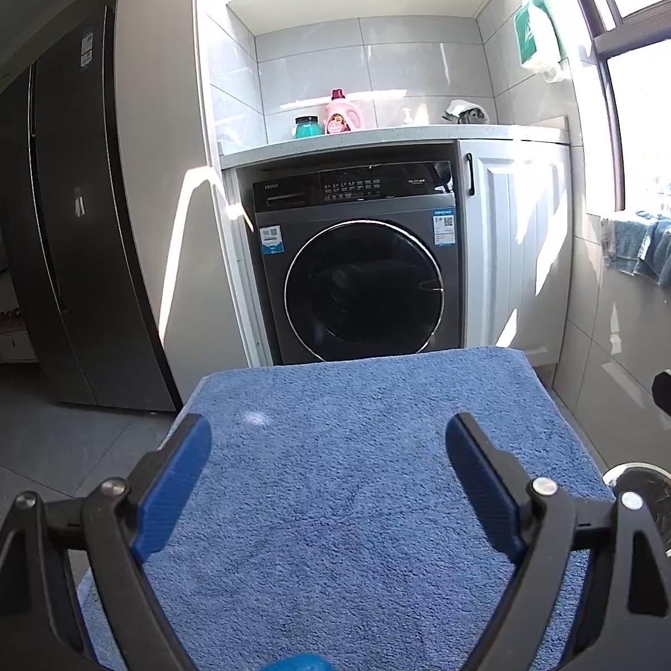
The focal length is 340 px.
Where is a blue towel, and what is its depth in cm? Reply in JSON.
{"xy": [329, 531], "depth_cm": 30.3}
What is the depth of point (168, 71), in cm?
73.1
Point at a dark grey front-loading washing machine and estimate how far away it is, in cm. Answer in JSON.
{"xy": [360, 247], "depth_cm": 95.4}
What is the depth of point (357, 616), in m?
0.208
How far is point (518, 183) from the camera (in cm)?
86.9
